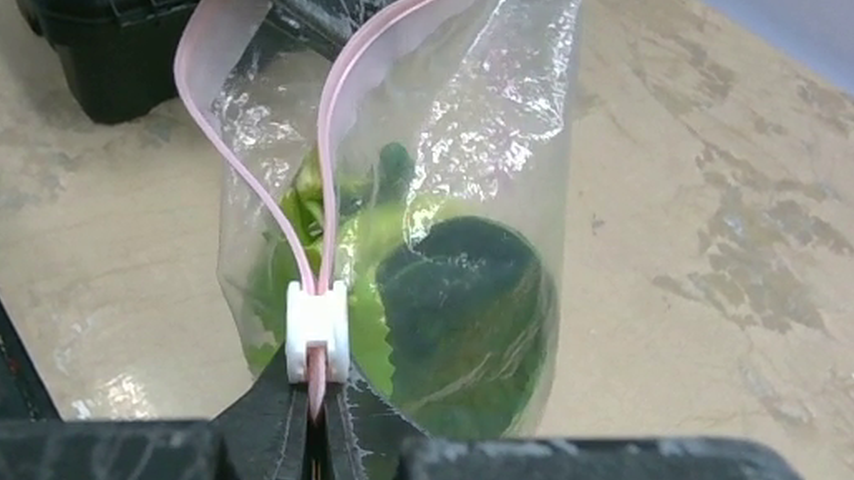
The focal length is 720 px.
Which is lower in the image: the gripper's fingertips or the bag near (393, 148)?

the gripper's fingertips

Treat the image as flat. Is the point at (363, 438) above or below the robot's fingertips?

below

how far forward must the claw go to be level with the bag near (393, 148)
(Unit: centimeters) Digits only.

3.2

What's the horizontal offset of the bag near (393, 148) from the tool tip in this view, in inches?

right: 0.7

